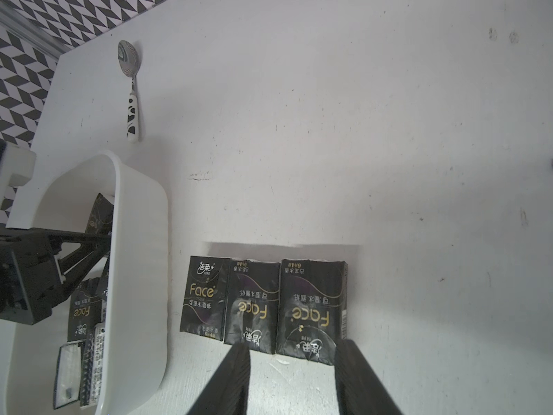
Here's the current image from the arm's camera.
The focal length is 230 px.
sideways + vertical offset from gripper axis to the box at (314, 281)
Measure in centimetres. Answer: The gripper should go 2.4 cm to the right and 2.0 cm down.
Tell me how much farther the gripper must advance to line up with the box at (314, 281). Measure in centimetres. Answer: Around 6.0 cm forward.
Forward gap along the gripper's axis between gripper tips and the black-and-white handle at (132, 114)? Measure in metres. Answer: 0.282 m forward.
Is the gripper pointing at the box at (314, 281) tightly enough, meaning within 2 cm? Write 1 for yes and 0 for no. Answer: 0
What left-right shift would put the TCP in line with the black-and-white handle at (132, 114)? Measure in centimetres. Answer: Something like 19.8 cm to the left.
